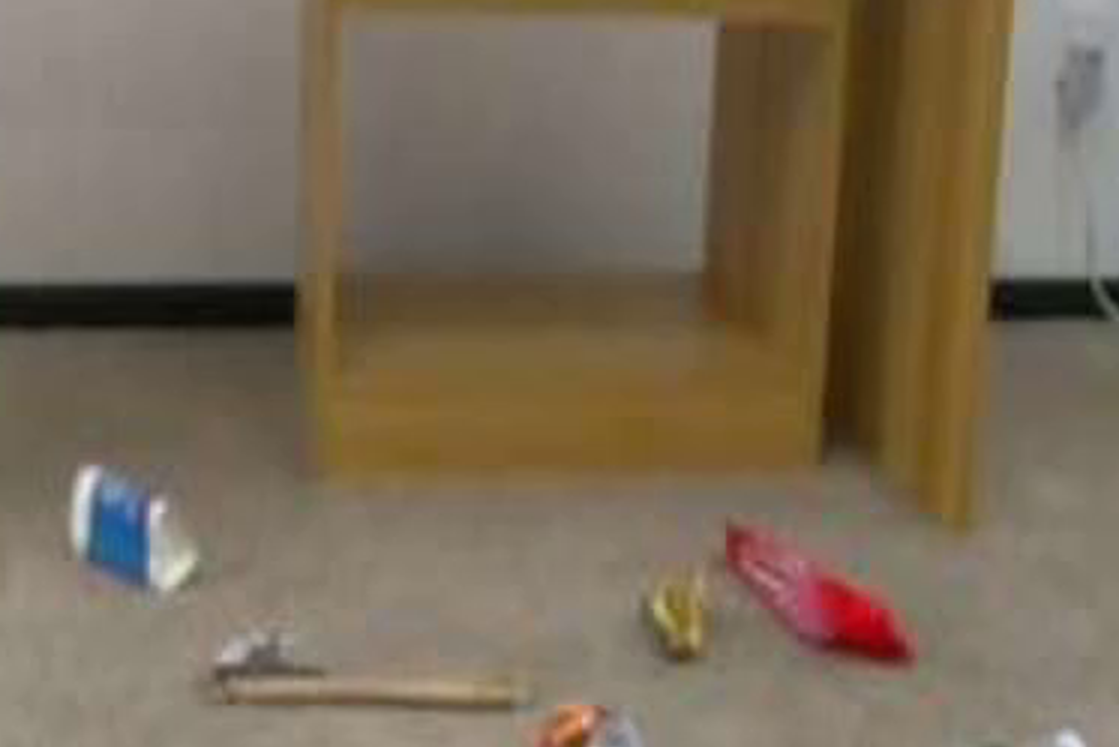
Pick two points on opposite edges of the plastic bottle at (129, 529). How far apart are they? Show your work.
Physical size ≈ 13.2 cm
Endpoints: (70, 500), (196, 563)
Size in pixels = sqrt((196 - 70)^2 + (563 - 500)^2) = 141 px
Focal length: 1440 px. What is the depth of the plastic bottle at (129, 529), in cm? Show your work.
Distance from the camera = focal length * physical size / size in pixels = 1440 * 13.2 / 141 = 134.8 cm
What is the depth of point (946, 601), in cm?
138.1
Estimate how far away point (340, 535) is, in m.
1.438
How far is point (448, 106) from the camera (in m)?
2.009
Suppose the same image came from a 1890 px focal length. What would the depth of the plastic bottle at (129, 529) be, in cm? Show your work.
Distance from the camera = focal length * physical size / size in pixels = 1890 * 13.2 / 141 = 176.9 cm
